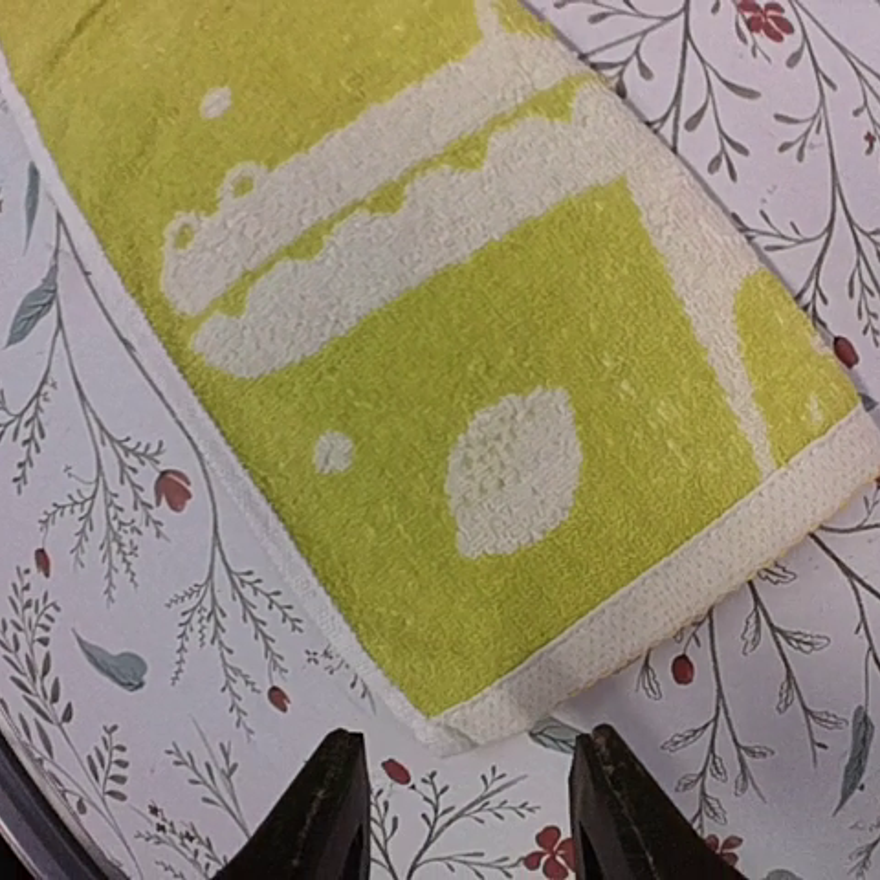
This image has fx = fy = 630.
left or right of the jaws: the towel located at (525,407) Right, judging by the image.
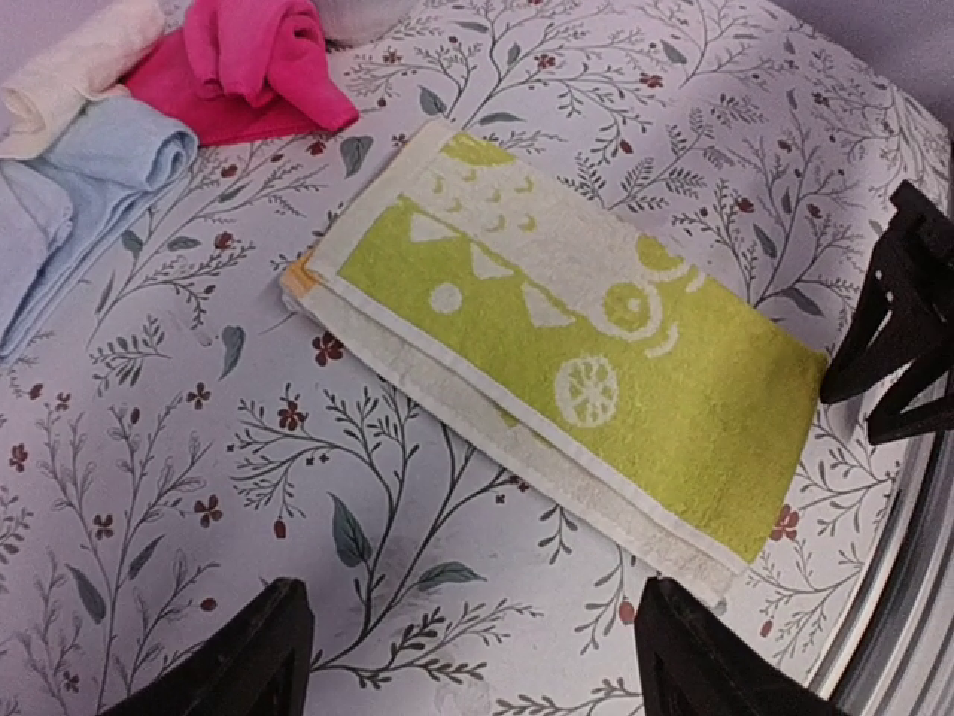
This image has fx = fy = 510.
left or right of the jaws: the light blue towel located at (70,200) Left, judging by the image.
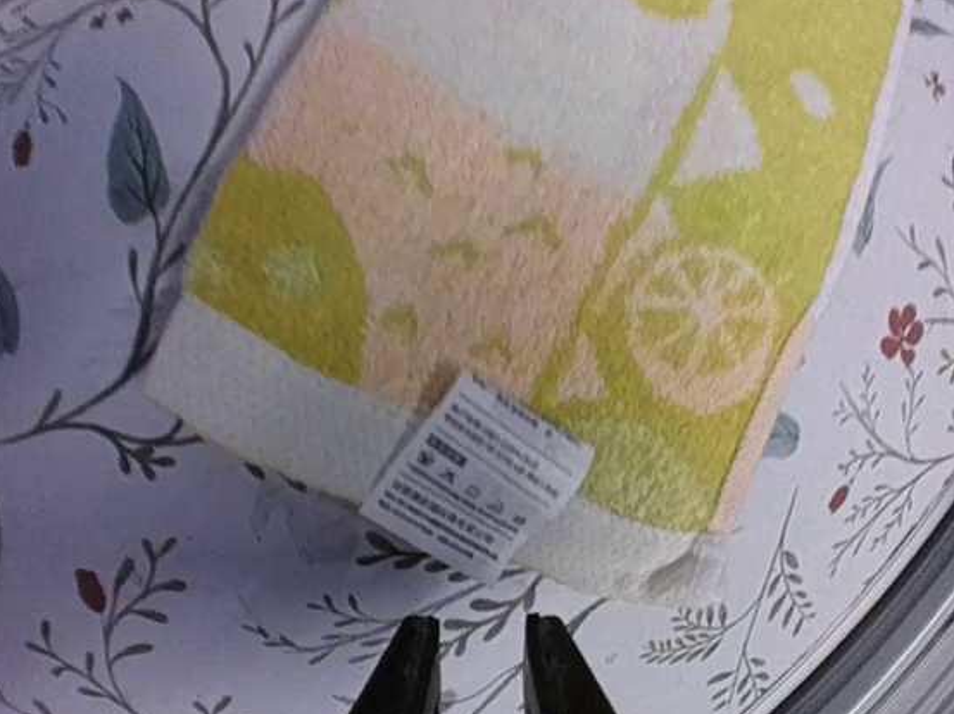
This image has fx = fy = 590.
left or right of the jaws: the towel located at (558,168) Right, judging by the image.
